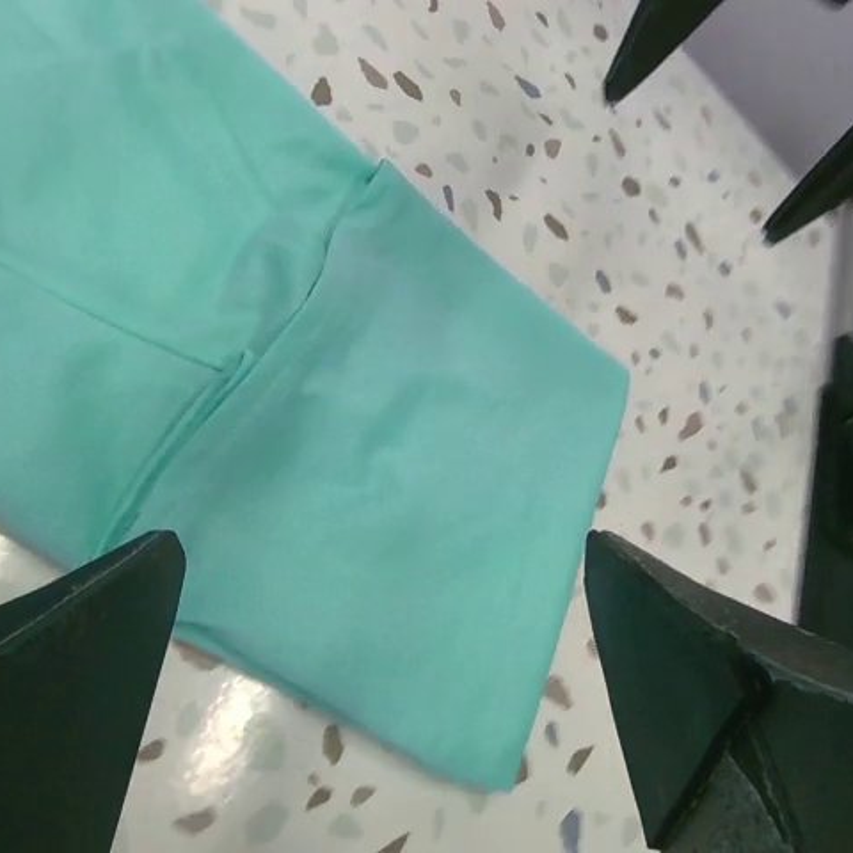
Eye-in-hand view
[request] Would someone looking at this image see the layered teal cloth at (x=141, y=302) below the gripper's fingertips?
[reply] no
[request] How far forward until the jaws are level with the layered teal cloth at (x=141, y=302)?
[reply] 135 millimeters
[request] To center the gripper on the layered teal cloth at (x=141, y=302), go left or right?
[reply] left
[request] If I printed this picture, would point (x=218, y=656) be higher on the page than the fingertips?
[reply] no
